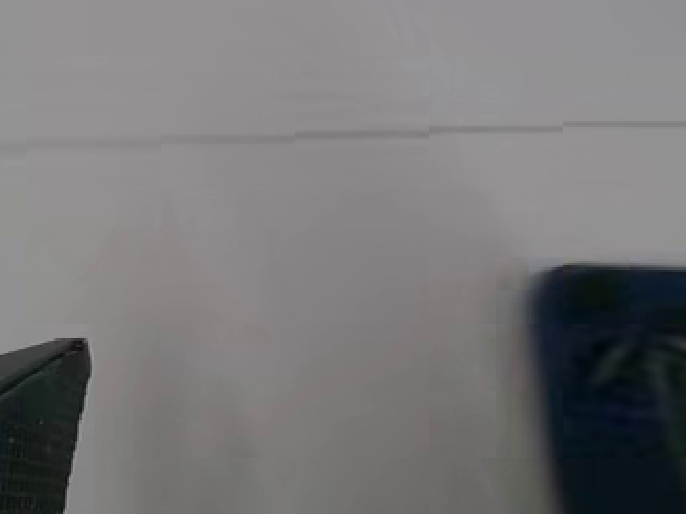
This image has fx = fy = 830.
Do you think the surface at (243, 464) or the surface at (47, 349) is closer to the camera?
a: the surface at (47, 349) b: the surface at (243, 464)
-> a
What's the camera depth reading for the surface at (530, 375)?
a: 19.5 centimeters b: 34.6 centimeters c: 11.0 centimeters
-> a
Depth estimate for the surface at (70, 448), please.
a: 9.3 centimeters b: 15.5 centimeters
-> a
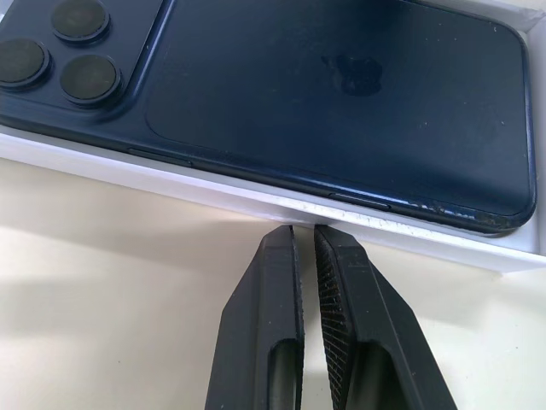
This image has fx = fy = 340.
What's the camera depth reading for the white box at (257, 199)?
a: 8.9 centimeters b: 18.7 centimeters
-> a
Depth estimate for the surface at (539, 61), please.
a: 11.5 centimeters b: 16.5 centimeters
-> a
